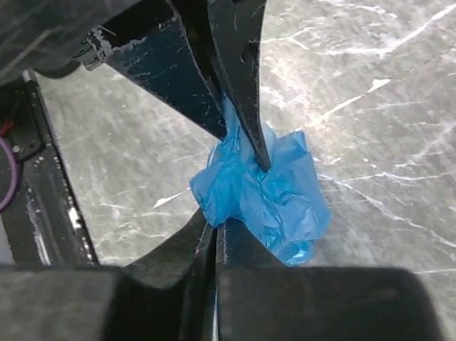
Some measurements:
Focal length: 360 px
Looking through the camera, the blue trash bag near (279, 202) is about 18 cm away.
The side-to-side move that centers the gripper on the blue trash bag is 3 cm to the right.
